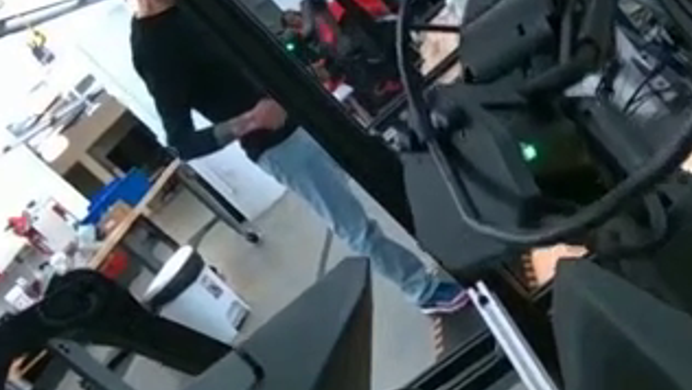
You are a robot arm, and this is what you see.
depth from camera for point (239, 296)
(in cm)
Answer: 474.5cm
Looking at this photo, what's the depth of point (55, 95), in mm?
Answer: 5476mm
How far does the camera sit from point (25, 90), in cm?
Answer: 540.8cm
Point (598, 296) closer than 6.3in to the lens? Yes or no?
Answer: yes
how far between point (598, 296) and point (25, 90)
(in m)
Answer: 5.882m
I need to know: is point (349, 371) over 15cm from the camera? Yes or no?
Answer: no
